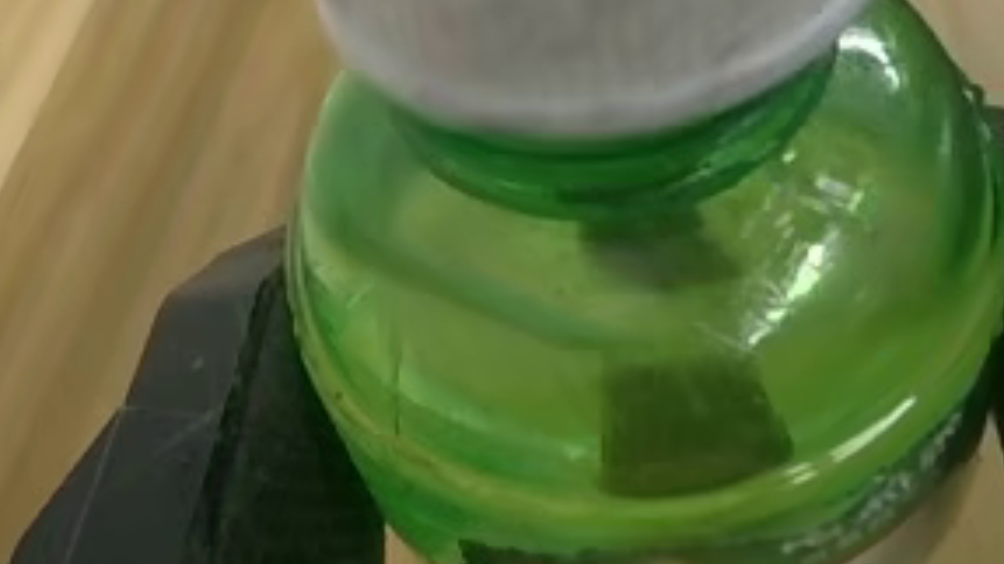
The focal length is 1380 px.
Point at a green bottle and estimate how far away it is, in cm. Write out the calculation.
Pixel: (708, 334)
Endpoints: (332, 411), (1002, 302)
Span in pixels = sqrt((1002 - 332)^2 + (411 - 302)^2) = 679 px
Actual span: about 3.7 cm
Distance = focal length * actual span / span in pixels = 1380 * 3.7 / 679 = 7.5 cm
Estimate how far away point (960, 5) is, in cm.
31.2
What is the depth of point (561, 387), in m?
0.071
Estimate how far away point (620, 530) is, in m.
0.070
